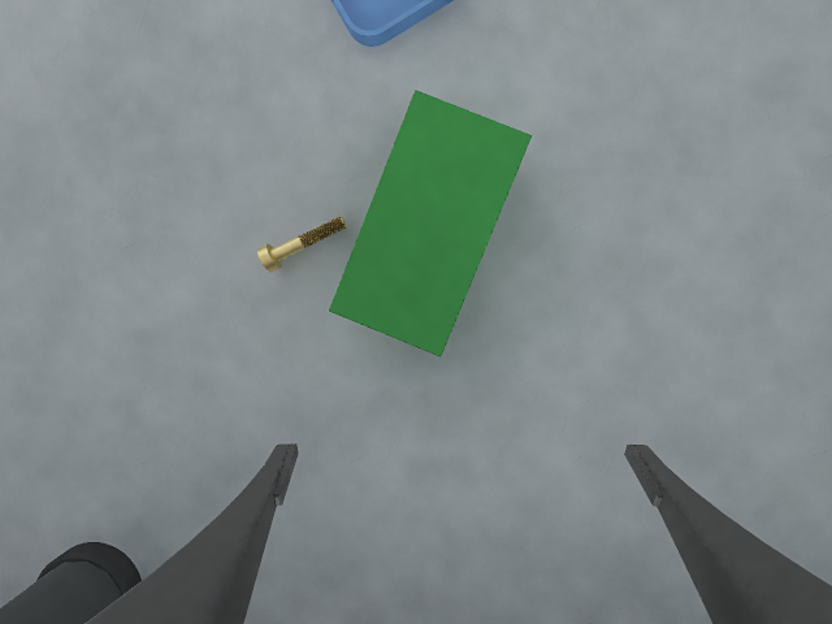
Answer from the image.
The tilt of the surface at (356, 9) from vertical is 90 deg.
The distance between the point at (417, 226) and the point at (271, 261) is 134 mm.
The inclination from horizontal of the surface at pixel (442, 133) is 0 deg.
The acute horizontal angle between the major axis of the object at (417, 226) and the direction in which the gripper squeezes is 68 deg.
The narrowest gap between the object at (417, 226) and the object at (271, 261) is 23 mm.
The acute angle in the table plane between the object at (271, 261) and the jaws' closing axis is 25 deg.
